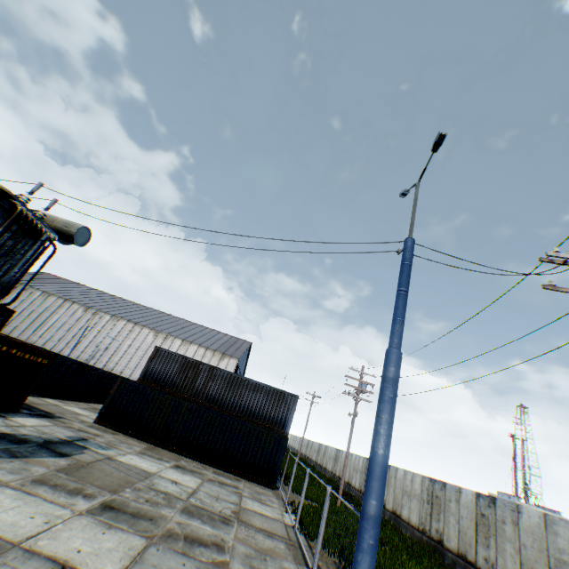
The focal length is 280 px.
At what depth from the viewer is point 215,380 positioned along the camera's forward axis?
22.4 meters

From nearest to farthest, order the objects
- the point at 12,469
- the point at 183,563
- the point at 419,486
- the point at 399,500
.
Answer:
the point at 183,563 < the point at 12,469 < the point at 419,486 < the point at 399,500

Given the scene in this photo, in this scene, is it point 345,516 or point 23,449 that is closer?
point 23,449

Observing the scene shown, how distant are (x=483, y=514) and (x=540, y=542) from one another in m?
2.95

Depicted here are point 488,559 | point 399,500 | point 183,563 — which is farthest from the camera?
point 399,500

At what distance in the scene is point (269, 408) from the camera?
2186cm

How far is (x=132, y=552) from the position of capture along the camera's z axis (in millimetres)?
6121

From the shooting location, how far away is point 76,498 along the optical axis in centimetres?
762

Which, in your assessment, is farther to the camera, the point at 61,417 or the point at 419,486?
the point at 419,486

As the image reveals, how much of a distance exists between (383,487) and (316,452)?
49515mm

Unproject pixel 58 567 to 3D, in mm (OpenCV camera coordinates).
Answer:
(-3930, 4918, 4941)

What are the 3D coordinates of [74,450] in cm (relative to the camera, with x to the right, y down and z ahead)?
(-849, 669, 1148)

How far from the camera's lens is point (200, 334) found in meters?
54.2

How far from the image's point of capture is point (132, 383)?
63.6 ft

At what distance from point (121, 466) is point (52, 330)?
45.9m

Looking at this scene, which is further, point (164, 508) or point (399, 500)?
point (399, 500)

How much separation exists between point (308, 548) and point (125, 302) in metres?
60.1

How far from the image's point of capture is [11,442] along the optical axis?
9922mm

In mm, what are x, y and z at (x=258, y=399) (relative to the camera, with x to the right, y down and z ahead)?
(-2035, 8935, 22078)

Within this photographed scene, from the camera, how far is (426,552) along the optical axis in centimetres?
1440

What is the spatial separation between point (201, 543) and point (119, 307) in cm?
5576

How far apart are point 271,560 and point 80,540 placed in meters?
5.10

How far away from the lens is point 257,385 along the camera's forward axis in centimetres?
2250
